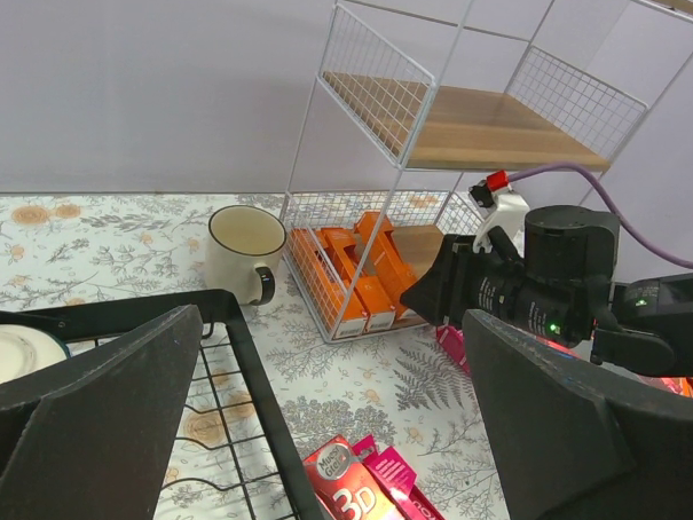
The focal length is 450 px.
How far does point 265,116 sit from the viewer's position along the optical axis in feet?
2.163

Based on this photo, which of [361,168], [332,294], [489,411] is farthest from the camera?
[361,168]

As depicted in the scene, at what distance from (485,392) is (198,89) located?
1.922 ft

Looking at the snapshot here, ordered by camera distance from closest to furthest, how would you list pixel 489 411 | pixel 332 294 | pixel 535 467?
pixel 535 467, pixel 489 411, pixel 332 294

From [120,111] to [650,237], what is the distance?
85.7 cm

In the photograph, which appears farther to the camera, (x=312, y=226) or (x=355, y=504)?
(x=312, y=226)

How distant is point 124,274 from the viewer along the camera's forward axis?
1.689 feet

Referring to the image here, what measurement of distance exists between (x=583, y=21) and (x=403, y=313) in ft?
2.073

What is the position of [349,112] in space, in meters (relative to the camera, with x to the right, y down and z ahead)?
(0.003, -0.147, 0.450)

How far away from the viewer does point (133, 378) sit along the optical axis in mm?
100

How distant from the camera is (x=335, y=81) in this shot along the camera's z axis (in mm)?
484

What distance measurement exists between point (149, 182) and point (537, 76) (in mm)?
689

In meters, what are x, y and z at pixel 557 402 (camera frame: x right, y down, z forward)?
(0.042, 0.028, 0.089)

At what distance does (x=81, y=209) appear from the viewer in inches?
22.59

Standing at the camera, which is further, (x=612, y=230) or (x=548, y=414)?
(x=612, y=230)

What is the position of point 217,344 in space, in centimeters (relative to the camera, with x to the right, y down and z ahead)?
(-13.9, 9.1, 47.9)

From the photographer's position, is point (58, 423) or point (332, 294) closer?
point (58, 423)

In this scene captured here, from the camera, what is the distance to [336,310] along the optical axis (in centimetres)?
51.4

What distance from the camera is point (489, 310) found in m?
0.445

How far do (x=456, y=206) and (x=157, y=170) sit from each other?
1.787 ft

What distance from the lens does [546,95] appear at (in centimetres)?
85.6

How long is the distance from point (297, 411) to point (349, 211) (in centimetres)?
38.2

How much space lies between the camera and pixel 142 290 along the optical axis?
505 millimetres
